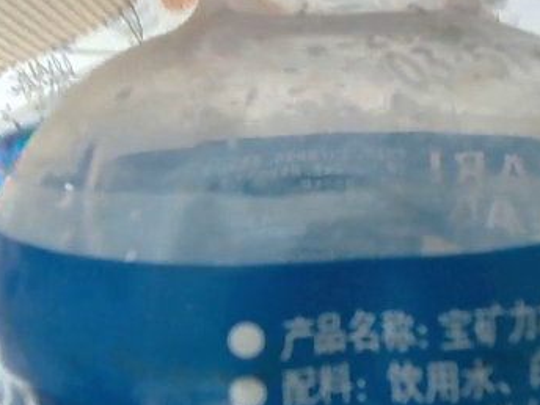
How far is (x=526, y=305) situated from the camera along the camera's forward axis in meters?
0.044

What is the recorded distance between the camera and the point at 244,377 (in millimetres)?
43

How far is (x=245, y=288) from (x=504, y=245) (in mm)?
20

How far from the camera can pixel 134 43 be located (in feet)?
0.976

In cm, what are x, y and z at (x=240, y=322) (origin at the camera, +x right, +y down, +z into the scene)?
(-0.2, 0.8, 4.4)

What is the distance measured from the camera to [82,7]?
285mm

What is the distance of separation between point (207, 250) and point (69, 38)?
0.925 ft

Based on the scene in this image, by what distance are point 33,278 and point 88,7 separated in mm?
259

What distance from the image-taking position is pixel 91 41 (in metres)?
0.302

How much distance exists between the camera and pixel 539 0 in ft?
0.874

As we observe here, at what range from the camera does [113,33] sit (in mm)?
300

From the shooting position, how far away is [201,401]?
0.141ft

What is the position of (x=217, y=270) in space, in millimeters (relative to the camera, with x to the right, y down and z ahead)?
(-4, 5, 45)

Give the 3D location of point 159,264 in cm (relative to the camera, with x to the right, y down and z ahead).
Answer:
(-0.8, 0.5, 4.7)

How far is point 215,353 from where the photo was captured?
0.043 m

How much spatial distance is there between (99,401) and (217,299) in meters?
0.012
